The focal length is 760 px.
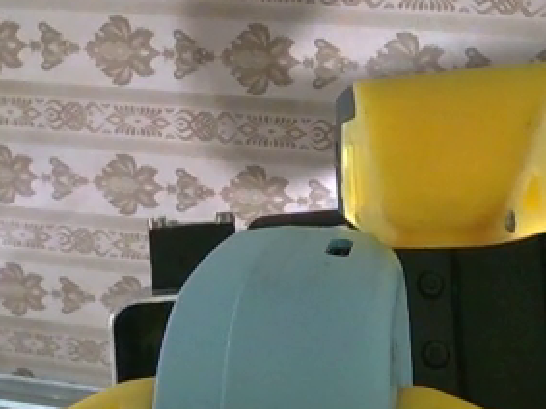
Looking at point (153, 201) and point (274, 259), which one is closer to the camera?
point (274, 259)

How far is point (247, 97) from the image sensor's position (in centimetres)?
72.2

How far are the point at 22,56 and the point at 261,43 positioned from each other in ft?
0.801

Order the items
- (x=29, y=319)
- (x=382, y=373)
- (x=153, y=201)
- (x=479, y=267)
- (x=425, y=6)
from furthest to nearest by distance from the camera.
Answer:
(x=29, y=319) > (x=153, y=201) > (x=425, y=6) > (x=479, y=267) > (x=382, y=373)

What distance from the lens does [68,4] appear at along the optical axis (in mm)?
710

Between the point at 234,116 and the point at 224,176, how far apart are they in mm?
65

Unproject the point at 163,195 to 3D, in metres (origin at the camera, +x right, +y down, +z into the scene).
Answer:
(-0.114, -0.010, 0.782)

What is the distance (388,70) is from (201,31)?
17.9 centimetres

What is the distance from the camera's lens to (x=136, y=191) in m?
0.785

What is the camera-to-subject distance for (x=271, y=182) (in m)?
0.755

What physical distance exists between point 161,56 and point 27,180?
0.686 ft

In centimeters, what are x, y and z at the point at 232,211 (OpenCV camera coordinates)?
(-4.2, 0.6, 77.6)

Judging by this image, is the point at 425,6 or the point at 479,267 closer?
the point at 479,267

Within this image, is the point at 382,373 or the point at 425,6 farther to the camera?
the point at 425,6

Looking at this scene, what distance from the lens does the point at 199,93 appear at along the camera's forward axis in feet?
2.389

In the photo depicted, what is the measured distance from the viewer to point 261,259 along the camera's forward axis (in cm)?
8.6

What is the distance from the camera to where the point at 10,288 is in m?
0.865

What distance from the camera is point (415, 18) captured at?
663 mm

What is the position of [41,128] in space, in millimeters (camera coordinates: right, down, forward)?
(-239, -79, 772)

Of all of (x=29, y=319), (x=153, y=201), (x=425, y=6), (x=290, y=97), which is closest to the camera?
(x=425, y=6)

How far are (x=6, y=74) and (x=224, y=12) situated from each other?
0.781ft

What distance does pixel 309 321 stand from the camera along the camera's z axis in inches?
3.10
